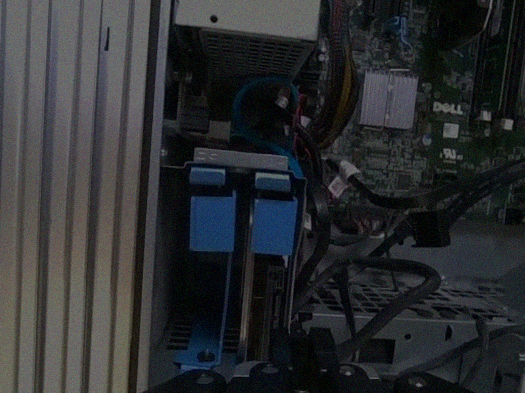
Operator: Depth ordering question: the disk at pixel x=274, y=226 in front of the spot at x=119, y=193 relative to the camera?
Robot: Yes
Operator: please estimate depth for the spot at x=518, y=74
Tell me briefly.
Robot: It's 332 mm away.
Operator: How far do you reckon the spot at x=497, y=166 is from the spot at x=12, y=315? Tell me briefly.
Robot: It's about 432 mm.
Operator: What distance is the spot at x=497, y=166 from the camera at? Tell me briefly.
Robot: 344 mm from the camera.
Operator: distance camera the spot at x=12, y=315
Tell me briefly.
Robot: Looks like 334 mm.
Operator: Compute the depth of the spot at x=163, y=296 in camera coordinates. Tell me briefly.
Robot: 238 mm, roughly.
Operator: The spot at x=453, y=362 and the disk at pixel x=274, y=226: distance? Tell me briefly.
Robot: It's about 167 mm.
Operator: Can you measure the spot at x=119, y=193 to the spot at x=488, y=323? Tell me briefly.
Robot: roughly 295 mm
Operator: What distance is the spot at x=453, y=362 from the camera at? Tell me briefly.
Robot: Approximately 257 mm.
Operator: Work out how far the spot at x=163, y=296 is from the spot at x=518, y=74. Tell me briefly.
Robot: My estimate is 327 mm.
